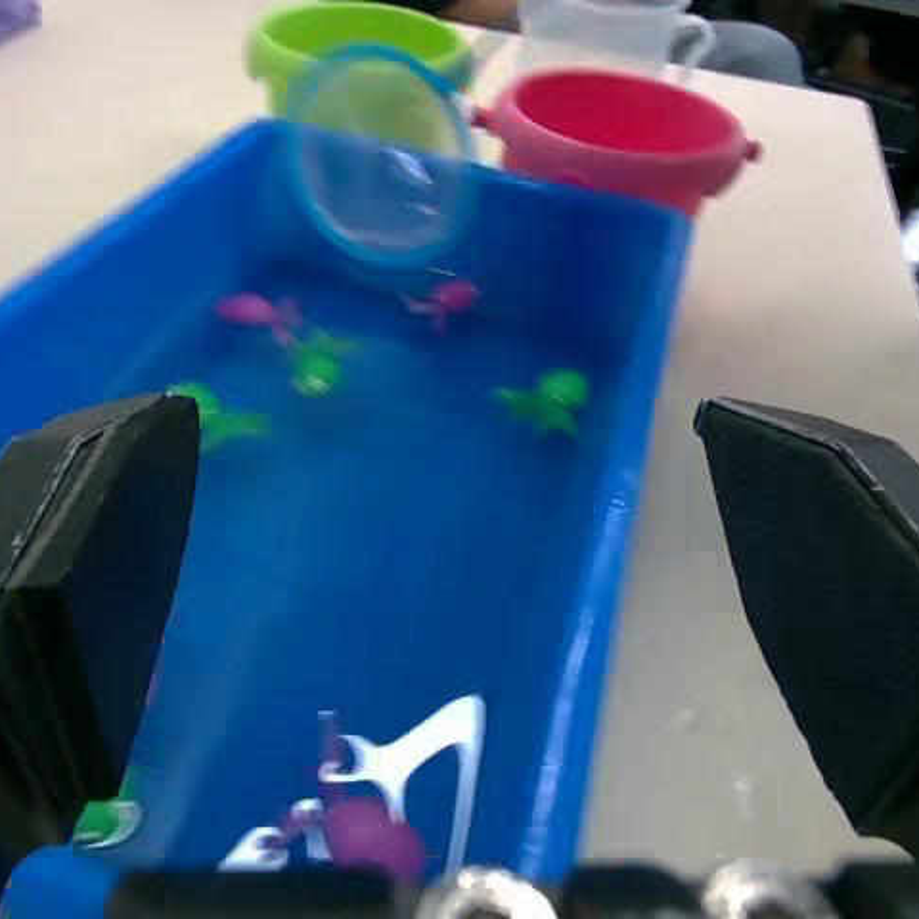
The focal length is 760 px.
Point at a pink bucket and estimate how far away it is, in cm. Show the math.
Pixel: (560, 110)
Edge pixels: (496, 105), (742, 164)
Size in pixels = √((742 − 496)² + (164 − 105)²) = 253 px
Actual size ≈ 10.7 cm
Distance = focal length × actual size / size in pixels = 760 × 10.7 / 253 = 32.1 cm
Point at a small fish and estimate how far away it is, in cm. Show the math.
Pixel: (246, 307)
Edge pixels: (227, 296), (297, 326)
Size in pixels = √((297 − 227)² + (326 − 296)²) = 76 px
Actual size ≈ 3.3 cm
Distance = focal length × actual size / size in pixels = 760 × 3.3 / 76 = 33.0 cm
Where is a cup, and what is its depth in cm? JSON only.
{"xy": [590, 43], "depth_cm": 43.7}
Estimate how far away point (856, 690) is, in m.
0.069
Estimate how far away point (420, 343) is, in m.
0.324
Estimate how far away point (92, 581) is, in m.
0.063
